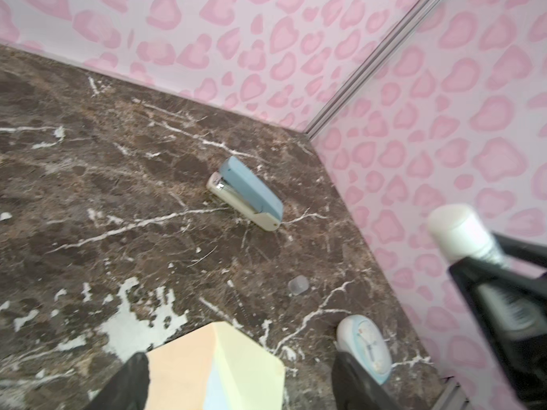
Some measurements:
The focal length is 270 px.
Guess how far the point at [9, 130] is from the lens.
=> Roughly 0.303 m.
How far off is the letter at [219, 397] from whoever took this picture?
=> I'd say 0.299 m.
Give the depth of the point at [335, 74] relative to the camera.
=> I'd say 0.790 m.
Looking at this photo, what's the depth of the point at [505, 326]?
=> Approximately 0.165 m.
